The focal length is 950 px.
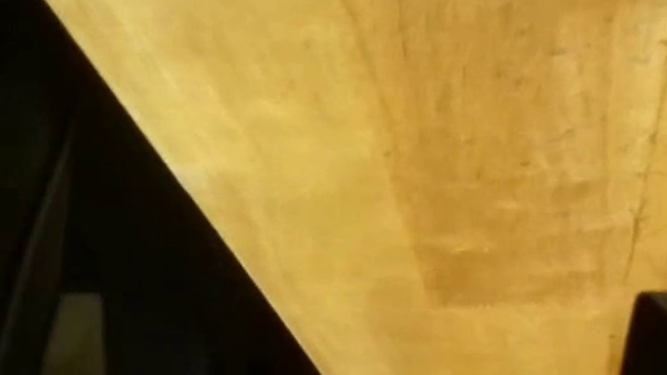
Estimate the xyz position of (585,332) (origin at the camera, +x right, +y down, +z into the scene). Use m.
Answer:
(0.109, 0.064, 0.428)

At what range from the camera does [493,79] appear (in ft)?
0.861

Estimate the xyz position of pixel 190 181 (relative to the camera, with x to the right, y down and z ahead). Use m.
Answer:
(-0.048, -0.002, 0.319)

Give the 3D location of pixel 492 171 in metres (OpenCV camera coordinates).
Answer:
(0.048, -0.004, 0.306)

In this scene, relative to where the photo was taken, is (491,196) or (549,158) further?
(491,196)

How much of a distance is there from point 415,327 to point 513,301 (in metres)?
0.051

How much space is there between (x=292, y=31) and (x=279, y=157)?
64 millimetres

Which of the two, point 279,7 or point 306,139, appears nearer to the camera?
point 279,7

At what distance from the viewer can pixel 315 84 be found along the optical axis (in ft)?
0.876

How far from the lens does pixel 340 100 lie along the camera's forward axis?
10.75 inches

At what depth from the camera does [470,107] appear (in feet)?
0.899

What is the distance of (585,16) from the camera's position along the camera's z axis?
23.9 centimetres

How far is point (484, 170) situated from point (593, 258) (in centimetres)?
7.7

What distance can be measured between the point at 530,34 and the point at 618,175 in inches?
3.07

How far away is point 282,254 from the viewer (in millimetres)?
370

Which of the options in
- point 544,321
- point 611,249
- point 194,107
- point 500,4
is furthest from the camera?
point 544,321

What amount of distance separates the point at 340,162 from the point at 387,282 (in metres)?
0.098

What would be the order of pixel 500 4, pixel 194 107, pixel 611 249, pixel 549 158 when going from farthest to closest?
pixel 611 249
pixel 549 158
pixel 194 107
pixel 500 4

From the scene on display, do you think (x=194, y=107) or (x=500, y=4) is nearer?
(x=500, y=4)

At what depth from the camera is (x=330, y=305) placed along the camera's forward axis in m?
0.417

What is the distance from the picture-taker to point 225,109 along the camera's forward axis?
0.279 meters

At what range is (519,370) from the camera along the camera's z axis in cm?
48.4

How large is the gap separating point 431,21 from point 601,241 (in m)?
0.139
